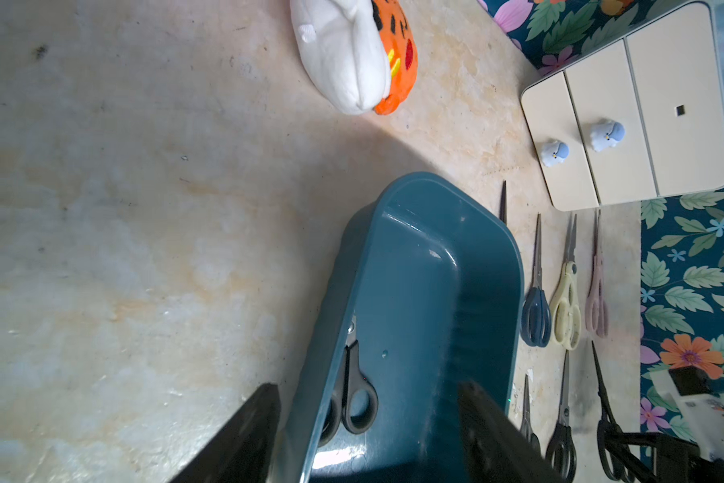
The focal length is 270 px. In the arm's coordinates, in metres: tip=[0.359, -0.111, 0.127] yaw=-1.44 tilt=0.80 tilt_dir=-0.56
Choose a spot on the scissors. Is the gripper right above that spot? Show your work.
Scissors: pixel (561, 451)
Going straight down, the gripper lands at: (286, 337)
Offset right in the picture ≈ 0.385 m
Offset up in the picture ≈ -0.190 m
Picture right, in the arm's axes = (cos(yaw), sin(yaw)) = (cos(-1.44), sin(-1.44)) = (0.130, -0.991)
Picture up, in the arm's axes = (-sin(yaw), cos(yaw)) = (0.991, 0.130)
Move = offset right * picture right + offset up * picture up = 0.385 * (0.130, -0.991) + (-0.190) * (0.991, 0.130) = (-0.138, -0.406) m
Goal = tip + move = (0.359, -0.111) + (-0.138, -0.406) = (0.221, -0.517) m
Distance to move = sqrt((-0.138)^2 + (-0.406)^2) = 0.429 m
Lined up (within 0.02 m)? 0.429 >= 0.02, so no
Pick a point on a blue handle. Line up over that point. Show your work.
Blue handle: pixel (535, 319)
Going straight down, the gripper lands at: (286, 337)
Offset right in the picture ≈ 0.317 m
Offset up in the picture ≈ -0.013 m (as if seen from straight overhead; perspective puts the point's pixel above the landing spot)
Picture right, in the arm's axes = (cos(yaw), sin(yaw)) = (cos(-1.44), sin(-1.44)) = (0.130, -0.991)
Picture up, in the arm's axes = (-sin(yaw), cos(yaw)) = (0.991, 0.130)
Move = offset right * picture right + offset up * picture up = 0.317 * (0.130, -0.991) + (-0.013) * (0.991, 0.130) = (0.028, -0.316) m
Goal = tip + move = (0.359, -0.111) + (0.028, -0.316) = (0.387, -0.427) m
Distance to move = sqrt(0.028^2 + (-0.316)^2) = 0.317 m
Already lined up (within 0.02 m)? 0.317 >= 0.02, so no
